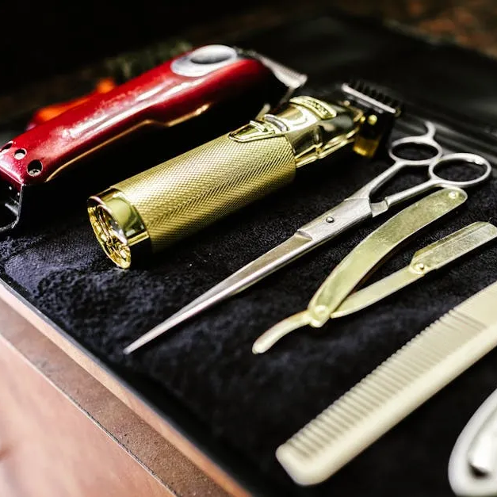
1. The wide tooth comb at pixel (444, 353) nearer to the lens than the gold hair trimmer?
yes
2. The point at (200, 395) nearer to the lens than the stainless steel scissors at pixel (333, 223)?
yes
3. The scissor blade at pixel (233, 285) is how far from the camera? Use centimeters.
36.9
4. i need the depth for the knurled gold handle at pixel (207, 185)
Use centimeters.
39.0
